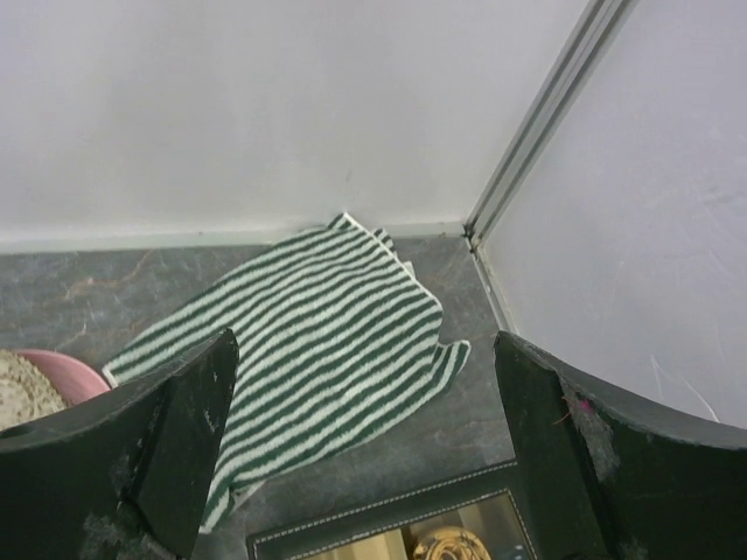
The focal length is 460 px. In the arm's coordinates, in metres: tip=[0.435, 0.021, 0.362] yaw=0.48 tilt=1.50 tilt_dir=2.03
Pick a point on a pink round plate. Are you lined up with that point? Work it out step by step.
Pink round plate: pixel (78, 382)
Going straight down, the gripper lands at: (301, 518)
Gap right in the image ≈ -0.220 m
Gap up in the image ≈ 0.106 m
Image right, in the arm's axes = (cos(yaw), sin(yaw)) = (cos(0.48), sin(0.48)) = (0.887, 0.462)
Image up, in the arm's axes = (-sin(yaw), cos(yaw)) = (-0.462, 0.887)
Move = gap right × image right + gap up × image up = -0.220 × (0.887, 0.462) + 0.106 × (-0.462, 0.887) = (-0.244, -0.008) m
New position = tip + move = (0.435, 0.021) + (-0.244, -0.008) = (0.191, 0.013) m
Length of the move = √((-0.244)² + (-0.008)²) = 0.244 m
Lined up (within 0.02 m)? 0.244 ≥ 0.02, so no
